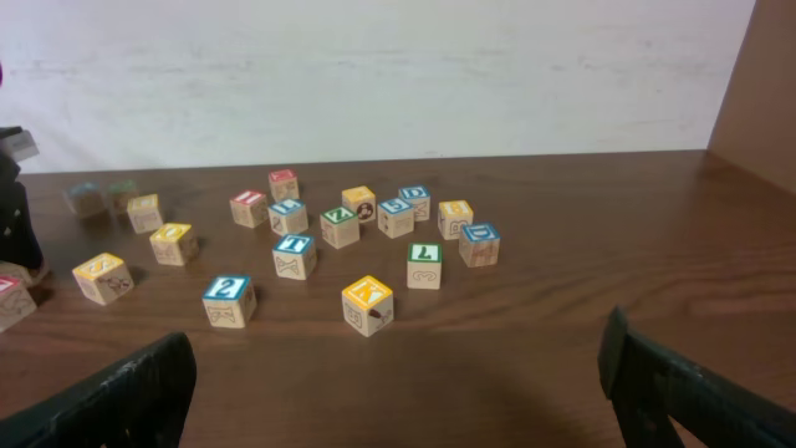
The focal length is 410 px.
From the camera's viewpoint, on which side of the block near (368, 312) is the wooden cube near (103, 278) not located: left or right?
Right
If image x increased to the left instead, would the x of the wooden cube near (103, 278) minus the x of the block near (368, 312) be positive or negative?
Positive
